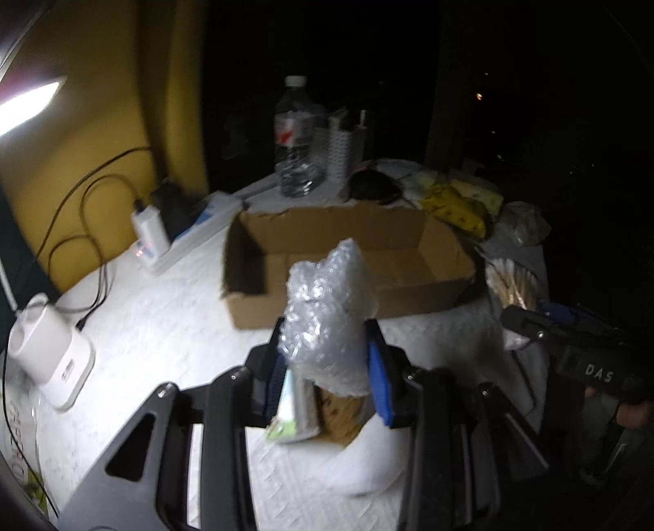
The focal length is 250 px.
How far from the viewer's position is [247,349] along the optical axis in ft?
0.762

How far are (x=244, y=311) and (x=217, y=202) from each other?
24.5 centimetres

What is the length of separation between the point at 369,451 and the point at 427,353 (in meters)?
0.142

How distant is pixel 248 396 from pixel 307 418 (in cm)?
10.6

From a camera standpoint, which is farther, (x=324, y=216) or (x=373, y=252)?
(x=373, y=252)

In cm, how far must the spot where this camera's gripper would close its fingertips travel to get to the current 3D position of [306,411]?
7.8

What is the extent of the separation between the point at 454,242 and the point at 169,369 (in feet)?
1.155

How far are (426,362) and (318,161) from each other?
1.469ft

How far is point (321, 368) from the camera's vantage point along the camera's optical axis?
97 mm

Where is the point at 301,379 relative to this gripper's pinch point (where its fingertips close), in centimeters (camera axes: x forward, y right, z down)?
(4.5, -1.8, 5.4)

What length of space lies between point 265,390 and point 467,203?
0.462 metres

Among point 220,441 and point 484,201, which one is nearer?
point 220,441

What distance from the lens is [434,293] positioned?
0.244m

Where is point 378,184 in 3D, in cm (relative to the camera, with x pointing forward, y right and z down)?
(43.9, 9.7, -14.6)

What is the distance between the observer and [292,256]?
1.082ft

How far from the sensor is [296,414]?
0.151 meters

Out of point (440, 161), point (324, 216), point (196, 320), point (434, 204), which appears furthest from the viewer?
point (440, 161)

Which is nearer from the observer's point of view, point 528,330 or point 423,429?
point 423,429

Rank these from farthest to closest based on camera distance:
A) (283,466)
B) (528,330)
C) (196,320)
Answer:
(196,320) → (283,466) → (528,330)

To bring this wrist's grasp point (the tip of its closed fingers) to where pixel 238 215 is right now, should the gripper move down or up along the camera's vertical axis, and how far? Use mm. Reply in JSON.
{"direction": "up", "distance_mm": 92}

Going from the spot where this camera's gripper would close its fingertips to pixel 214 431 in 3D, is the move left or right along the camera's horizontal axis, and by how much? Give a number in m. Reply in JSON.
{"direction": "left", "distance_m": 0.029}

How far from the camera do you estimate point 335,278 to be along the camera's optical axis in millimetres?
111

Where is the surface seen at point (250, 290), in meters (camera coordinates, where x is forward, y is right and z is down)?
(0.280, -0.086, 0.031)

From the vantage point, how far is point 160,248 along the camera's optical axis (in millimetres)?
276

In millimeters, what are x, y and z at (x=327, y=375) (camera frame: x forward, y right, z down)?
(102, 1, 49)

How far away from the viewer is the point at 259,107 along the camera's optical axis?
17.31 inches

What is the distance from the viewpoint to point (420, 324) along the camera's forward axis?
0.897 ft
